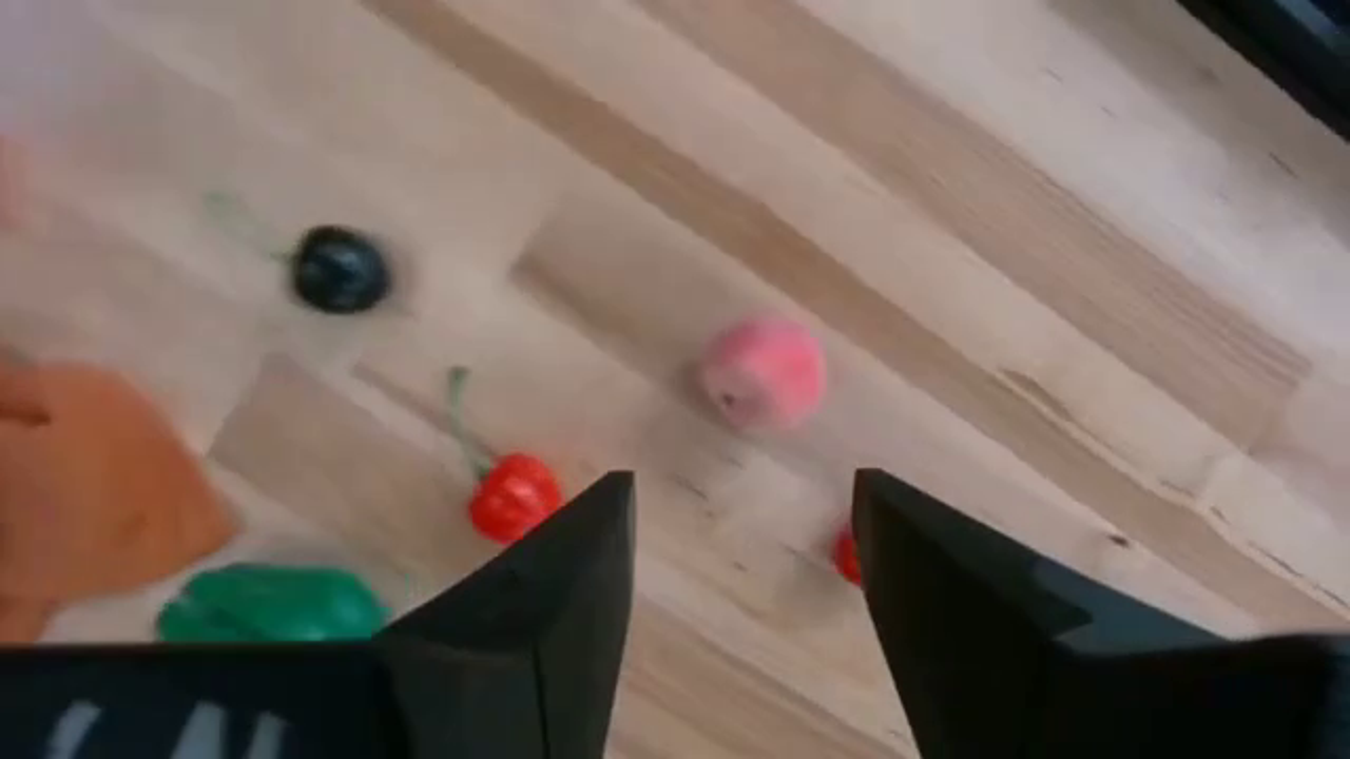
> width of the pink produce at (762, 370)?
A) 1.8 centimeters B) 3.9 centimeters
B)
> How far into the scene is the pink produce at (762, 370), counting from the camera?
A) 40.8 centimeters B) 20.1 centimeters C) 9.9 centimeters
B)
